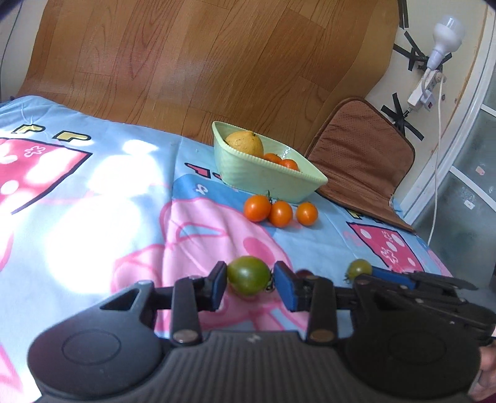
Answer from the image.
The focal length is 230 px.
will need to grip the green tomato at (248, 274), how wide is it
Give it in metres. For the green tomato at (248, 274), the width is 0.028 metres.
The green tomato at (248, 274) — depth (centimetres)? The estimated depth of the green tomato at (248, 274) from the camera is 14.3 centimetres.
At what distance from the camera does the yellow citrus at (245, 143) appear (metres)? From the viewpoint of this photo, the yellow citrus at (245, 143) is 0.331 metres away.
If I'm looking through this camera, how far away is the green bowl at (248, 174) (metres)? The green bowl at (248, 174) has a depth from the camera of 0.290 metres.
